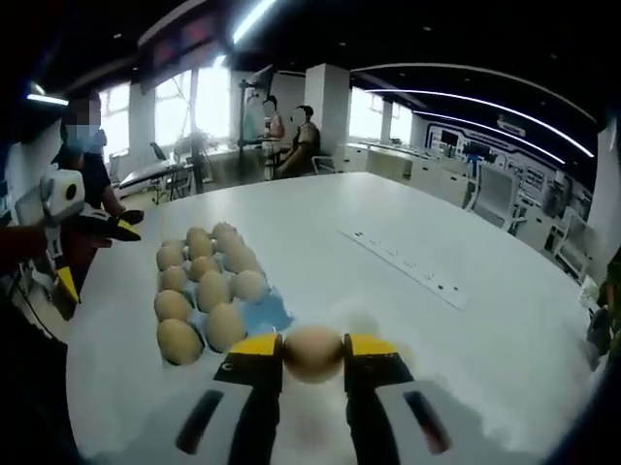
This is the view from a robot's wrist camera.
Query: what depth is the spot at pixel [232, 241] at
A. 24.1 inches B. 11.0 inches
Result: B.
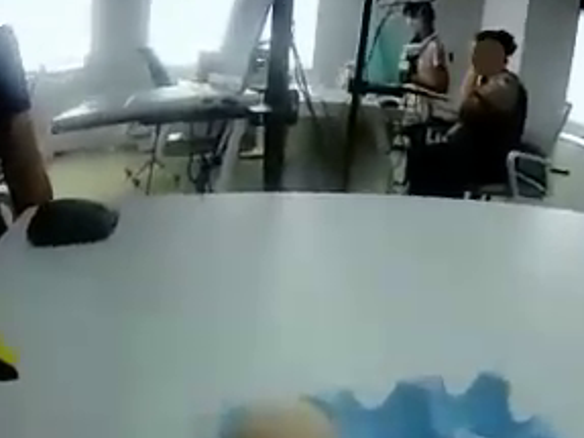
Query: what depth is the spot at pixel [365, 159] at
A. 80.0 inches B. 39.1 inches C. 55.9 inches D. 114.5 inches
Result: A.
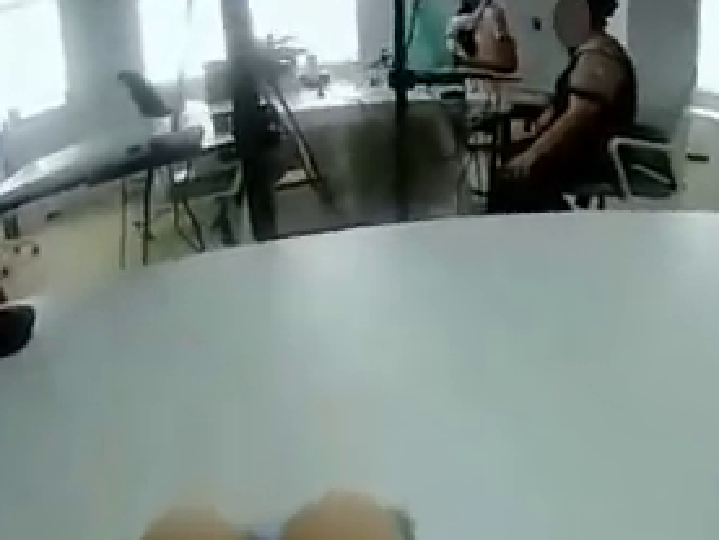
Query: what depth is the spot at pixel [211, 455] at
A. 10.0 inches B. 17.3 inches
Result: A.
